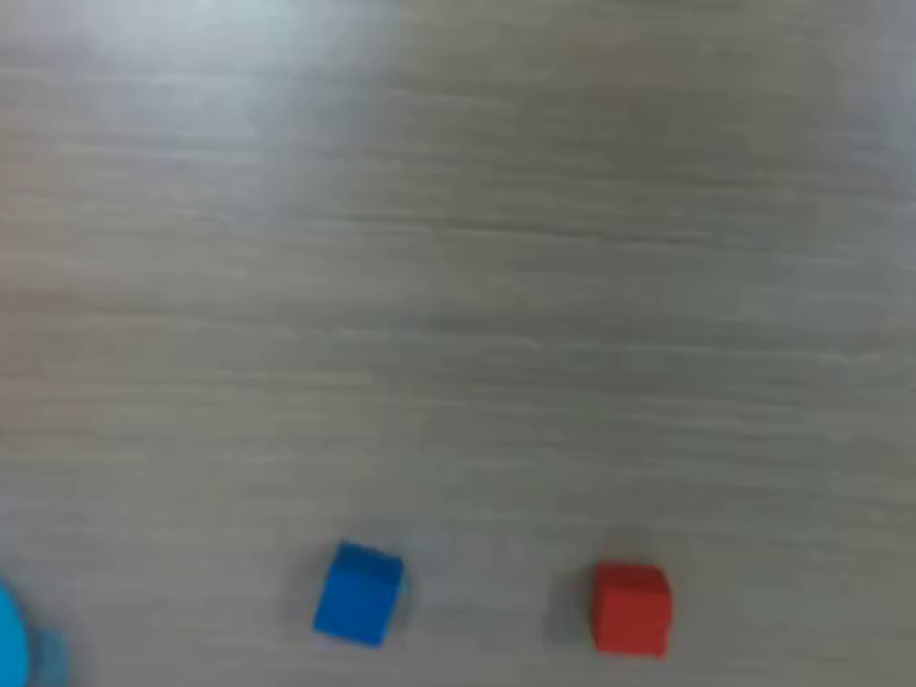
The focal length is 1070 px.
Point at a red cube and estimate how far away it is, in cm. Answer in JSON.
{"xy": [632, 604], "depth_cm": 38.7}
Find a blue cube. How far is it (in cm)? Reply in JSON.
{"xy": [366, 578], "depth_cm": 38.1}
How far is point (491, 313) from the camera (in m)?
0.385
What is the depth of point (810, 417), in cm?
40.0
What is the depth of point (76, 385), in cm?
38.4
